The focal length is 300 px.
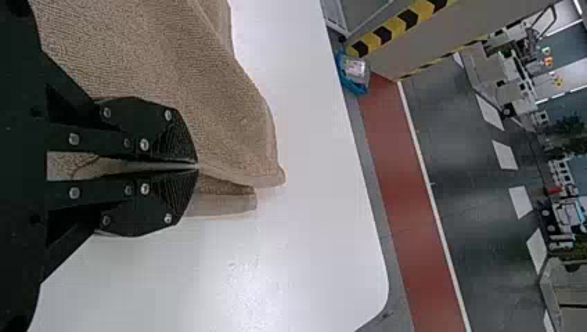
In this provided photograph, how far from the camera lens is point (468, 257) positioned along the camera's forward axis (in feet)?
9.712

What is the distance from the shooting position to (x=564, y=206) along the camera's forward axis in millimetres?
6935

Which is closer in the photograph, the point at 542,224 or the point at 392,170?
the point at 392,170

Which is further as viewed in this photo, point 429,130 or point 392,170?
point 429,130

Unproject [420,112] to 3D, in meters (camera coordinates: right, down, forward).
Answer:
(1.294, -0.551, 3.176)

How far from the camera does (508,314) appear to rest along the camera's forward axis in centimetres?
334.2

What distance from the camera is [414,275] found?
209.8 cm

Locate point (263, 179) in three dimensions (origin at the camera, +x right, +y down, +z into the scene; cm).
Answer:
(-3.0, 1.3, 26.6)

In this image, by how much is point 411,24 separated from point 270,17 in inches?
75.75

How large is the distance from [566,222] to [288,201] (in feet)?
29.856

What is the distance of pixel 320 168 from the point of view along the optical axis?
13.49 inches

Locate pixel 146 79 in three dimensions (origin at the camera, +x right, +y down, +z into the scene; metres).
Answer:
(-0.111, -0.062, 0.218)

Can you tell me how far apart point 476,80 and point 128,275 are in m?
6.840

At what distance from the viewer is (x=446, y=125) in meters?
3.739

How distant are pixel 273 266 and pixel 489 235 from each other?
423.5 centimetres

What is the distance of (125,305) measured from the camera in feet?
0.586

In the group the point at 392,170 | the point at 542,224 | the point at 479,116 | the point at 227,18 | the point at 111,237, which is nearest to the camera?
the point at 111,237

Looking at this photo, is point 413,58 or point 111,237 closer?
point 111,237

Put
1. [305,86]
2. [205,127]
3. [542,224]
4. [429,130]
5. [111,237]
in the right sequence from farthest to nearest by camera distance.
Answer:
[542,224]
[429,130]
[305,86]
[205,127]
[111,237]

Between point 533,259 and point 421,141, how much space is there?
13.042 feet

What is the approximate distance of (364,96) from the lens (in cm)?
235.3

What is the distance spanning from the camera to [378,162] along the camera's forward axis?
2.204 metres

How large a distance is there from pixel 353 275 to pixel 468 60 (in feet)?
22.216
